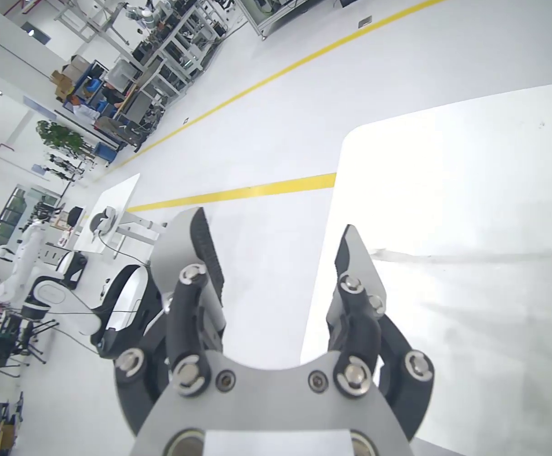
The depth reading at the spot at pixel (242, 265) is 1.5 metres.
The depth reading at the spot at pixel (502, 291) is 0.3 metres.
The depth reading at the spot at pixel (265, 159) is 1.8 metres.
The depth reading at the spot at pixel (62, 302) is 1.3 metres.
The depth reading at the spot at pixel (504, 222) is 0.3 metres.
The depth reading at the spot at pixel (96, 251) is 1.3 metres.
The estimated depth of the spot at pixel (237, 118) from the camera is 2.4 metres.
